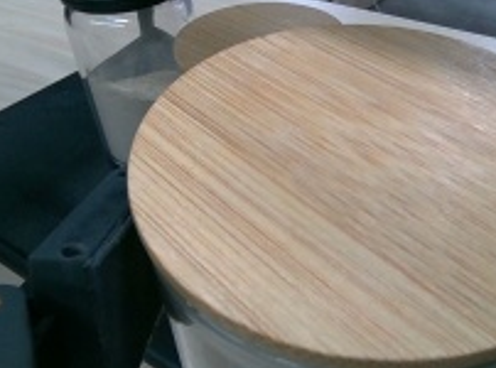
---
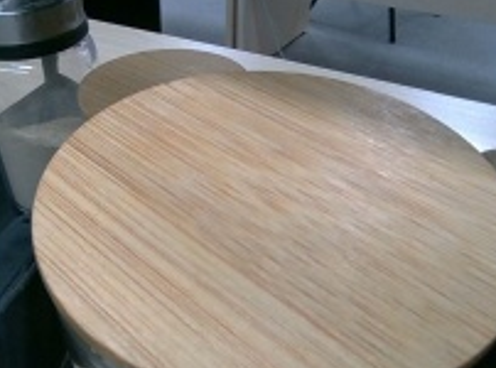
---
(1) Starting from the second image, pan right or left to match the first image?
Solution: left
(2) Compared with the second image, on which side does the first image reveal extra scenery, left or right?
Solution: left
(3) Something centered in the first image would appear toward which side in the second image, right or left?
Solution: left
